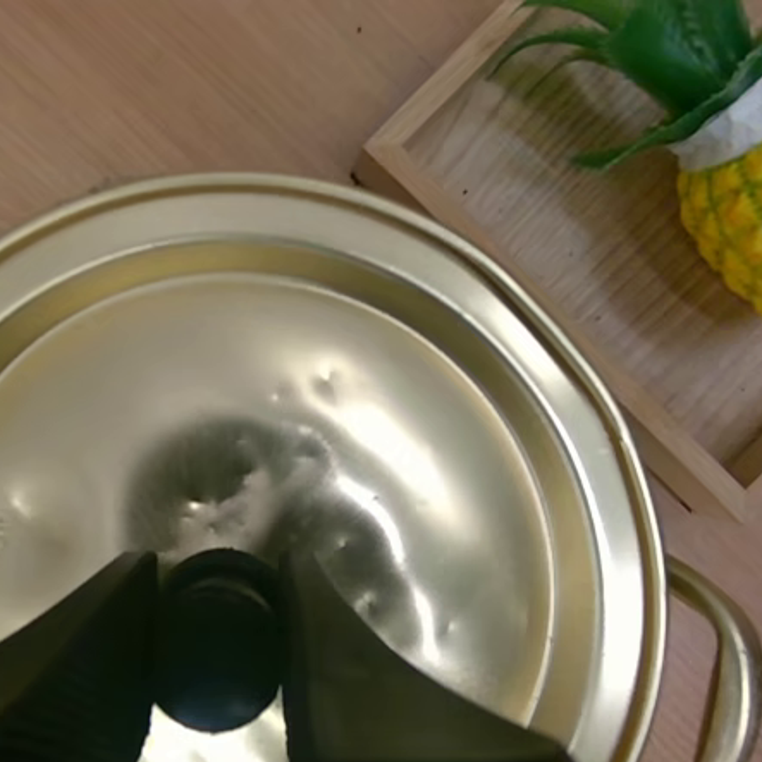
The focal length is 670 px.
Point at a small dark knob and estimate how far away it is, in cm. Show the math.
Location: (219, 642)
Opposite edges: (219, 549), (219, 731)
Size in pixels = 731 - 549 = 182 px
Actual size ≈ 3.1 cm
Distance = focal length * actual size / size in pixels = 670 * 3.1 / 182 = 11.4 cm
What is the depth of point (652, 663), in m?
0.139
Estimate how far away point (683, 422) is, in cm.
21.3
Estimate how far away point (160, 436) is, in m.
0.141
